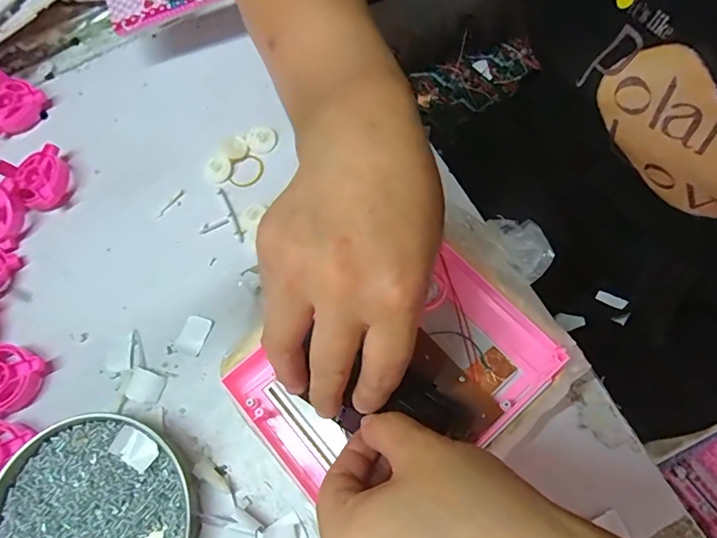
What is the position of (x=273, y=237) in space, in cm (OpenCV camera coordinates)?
(-3.6, -1.3, 20.1)

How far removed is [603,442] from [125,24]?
1.569ft

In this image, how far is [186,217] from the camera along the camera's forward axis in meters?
0.381

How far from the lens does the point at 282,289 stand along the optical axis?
19.9 cm

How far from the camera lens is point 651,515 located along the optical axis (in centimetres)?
25.9

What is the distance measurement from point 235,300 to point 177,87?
0.701 feet

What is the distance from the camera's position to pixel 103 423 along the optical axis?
1.017 ft

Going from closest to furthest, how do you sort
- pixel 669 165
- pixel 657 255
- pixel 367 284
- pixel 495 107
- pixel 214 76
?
pixel 367 284 → pixel 669 165 → pixel 657 255 → pixel 214 76 → pixel 495 107

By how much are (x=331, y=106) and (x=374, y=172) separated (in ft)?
0.123

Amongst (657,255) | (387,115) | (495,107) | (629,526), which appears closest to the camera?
(387,115)

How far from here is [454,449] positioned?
0.178m

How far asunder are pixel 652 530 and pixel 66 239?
0.468m

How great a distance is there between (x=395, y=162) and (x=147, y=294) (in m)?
0.246

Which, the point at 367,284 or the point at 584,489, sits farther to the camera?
the point at 584,489

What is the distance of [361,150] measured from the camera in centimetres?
20.3

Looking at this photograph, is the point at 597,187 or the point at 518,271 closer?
the point at 518,271

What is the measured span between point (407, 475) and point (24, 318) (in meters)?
0.343

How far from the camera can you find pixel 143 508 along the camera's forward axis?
0.975ft

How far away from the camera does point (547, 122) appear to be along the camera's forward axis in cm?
42.1

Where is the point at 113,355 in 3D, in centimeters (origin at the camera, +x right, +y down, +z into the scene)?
(-17.9, 6.5, 34.6)

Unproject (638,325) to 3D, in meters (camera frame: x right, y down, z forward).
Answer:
(0.226, 0.046, 0.365)

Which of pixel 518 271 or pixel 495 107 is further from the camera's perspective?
pixel 495 107

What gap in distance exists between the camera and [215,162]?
1.273 feet
